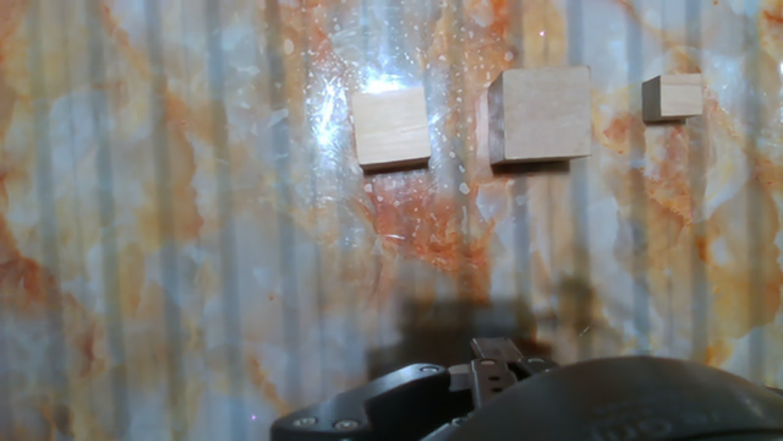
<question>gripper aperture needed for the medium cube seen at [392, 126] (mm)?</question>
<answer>49 mm</answer>
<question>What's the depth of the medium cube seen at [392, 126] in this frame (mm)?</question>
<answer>374 mm</answer>
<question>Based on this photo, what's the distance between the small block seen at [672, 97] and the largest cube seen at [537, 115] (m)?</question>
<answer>0.109 m</answer>
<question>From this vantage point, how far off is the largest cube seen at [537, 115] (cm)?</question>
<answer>36.2 cm</answer>
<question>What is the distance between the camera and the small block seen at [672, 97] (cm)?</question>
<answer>39.3 cm</answer>
